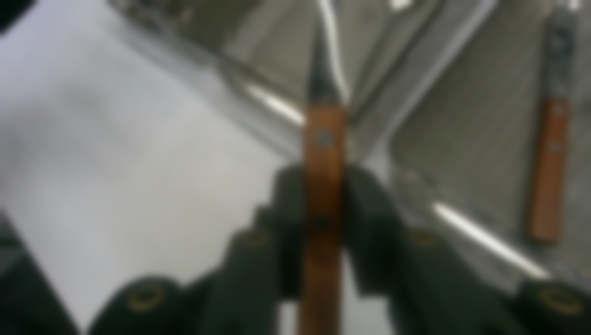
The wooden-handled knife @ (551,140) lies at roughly 20cm from the camera.
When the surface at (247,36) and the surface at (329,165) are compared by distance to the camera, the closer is the surface at (329,165).
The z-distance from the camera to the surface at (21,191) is 31cm.
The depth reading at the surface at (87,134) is 31cm.
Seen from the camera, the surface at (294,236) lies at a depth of 7cm.
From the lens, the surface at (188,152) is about 28cm away.
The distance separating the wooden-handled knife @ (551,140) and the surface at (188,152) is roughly 28cm.
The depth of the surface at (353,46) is 27cm.
